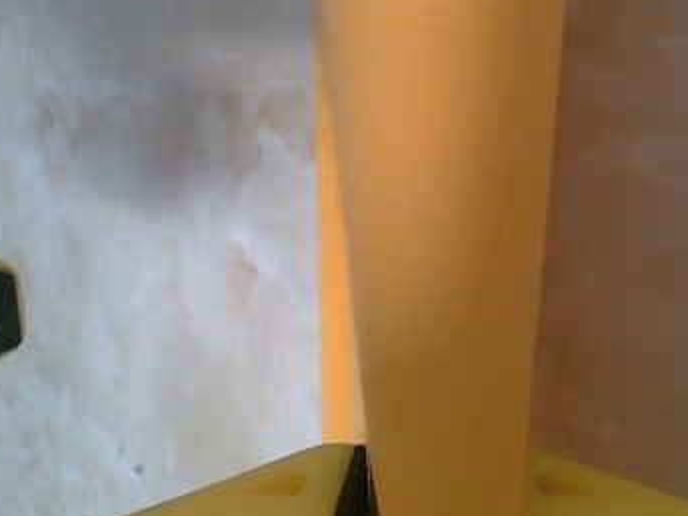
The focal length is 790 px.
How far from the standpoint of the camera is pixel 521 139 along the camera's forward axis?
0.229 ft

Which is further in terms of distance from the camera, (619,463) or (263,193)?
(263,193)

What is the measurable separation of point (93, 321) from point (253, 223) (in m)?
0.081

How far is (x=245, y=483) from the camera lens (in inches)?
3.28

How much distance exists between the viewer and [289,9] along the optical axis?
16.3 centimetres

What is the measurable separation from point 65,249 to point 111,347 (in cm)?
3.8

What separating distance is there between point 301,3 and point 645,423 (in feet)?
0.341

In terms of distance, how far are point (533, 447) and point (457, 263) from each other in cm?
6.8

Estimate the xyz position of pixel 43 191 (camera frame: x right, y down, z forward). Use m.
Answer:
(-0.094, -0.022, 0.254)

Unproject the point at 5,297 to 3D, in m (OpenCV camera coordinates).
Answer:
(-0.059, 0.006, 0.144)

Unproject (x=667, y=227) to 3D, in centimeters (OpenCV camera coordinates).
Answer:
(4.6, -0.4, 10.7)

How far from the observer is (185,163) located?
0.195 m

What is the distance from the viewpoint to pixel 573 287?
0.119m

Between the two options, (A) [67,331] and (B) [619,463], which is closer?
(B) [619,463]

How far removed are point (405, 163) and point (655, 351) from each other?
0.061 m

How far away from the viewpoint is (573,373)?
0.396 feet

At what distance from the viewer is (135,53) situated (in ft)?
0.687

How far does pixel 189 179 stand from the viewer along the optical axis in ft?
0.637

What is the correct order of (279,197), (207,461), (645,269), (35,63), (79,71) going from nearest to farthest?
(645,269)
(279,197)
(207,461)
(79,71)
(35,63)

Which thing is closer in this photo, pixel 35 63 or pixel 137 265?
pixel 137 265

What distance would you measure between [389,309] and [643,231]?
5.5 centimetres

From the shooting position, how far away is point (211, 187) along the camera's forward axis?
187 mm

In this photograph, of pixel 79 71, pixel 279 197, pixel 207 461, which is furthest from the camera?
pixel 79 71
